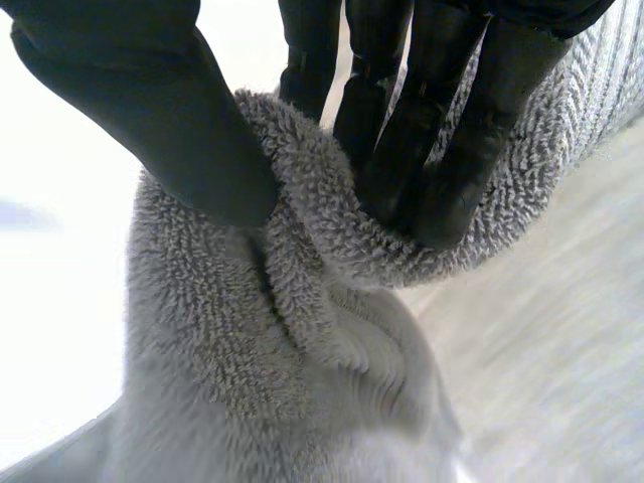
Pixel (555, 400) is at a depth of 55 centimeters.
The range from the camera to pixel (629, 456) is 50 centimeters.
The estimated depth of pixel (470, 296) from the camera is 63 centimeters.
